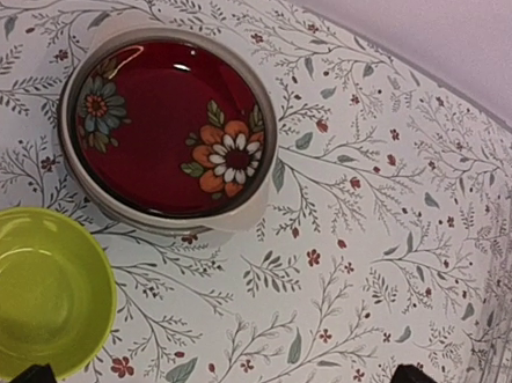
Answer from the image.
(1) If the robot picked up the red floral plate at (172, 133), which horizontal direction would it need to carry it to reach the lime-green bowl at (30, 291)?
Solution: Left
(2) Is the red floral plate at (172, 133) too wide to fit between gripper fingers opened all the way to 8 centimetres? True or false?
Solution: True
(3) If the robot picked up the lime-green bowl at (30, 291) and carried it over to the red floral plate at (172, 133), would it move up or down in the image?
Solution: Up
